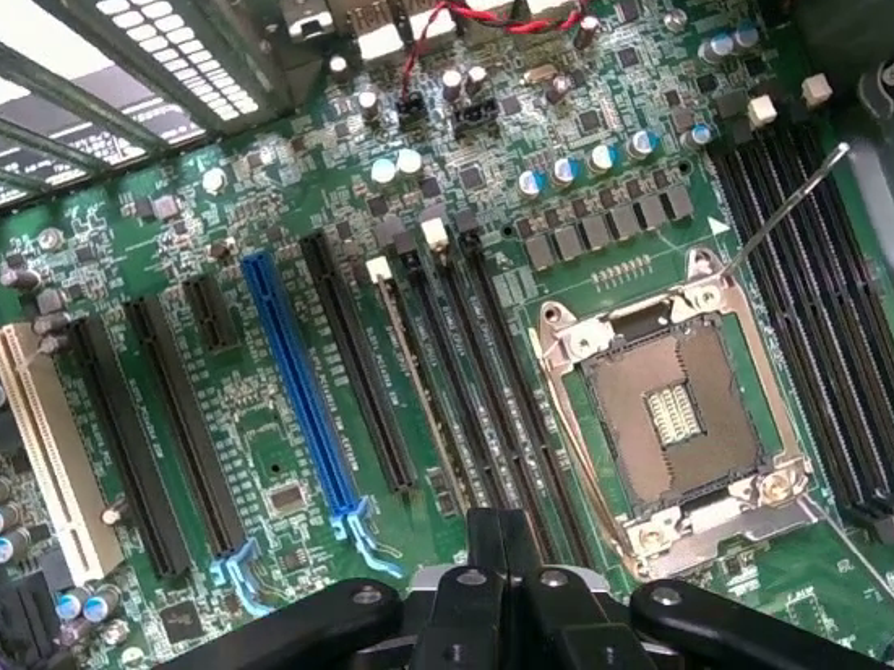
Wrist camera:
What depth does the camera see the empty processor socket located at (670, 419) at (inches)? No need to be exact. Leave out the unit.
9

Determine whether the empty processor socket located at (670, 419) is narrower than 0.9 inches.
no

